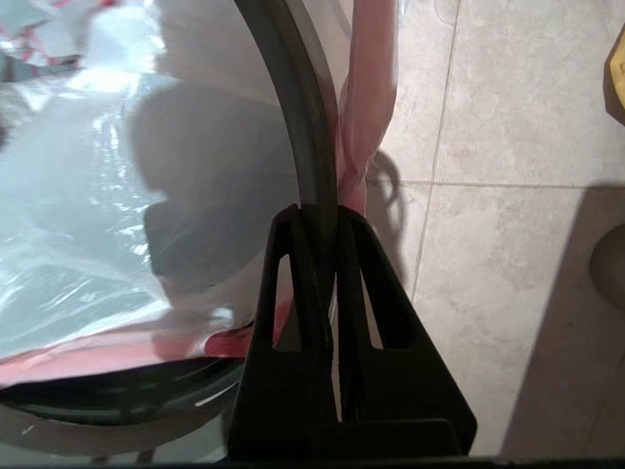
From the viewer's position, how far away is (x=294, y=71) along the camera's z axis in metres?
0.11

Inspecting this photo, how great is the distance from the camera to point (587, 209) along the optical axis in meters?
0.50

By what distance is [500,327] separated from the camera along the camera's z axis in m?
0.56

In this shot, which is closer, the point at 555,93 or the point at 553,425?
the point at 555,93

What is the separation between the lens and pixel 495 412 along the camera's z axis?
0.62 meters

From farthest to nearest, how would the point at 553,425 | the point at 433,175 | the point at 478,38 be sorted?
the point at 553,425 > the point at 433,175 > the point at 478,38

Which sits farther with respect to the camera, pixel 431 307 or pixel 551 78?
pixel 431 307

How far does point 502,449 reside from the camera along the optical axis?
0.65 metres

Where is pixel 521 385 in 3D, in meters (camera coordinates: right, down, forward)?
(0.292, 0.213, 0.602)

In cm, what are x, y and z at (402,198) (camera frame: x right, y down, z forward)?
(10.0, -4.0, 48.2)

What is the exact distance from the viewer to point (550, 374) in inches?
23.51

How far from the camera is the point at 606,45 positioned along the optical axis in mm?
431

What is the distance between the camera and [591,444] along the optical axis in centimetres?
66.0

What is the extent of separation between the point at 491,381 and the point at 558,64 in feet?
1.33

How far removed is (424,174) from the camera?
0.47 meters

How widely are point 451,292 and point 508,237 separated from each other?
3.66 inches

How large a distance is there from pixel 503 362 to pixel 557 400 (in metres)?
0.12

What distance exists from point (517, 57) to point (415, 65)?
10.3 cm

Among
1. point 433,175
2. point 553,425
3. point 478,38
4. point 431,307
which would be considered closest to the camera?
point 478,38

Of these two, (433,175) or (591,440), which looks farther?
(591,440)

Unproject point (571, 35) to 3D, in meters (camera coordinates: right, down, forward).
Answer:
(0.253, -0.195, 0.425)

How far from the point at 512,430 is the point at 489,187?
1.266 ft

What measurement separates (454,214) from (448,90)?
0.14 m
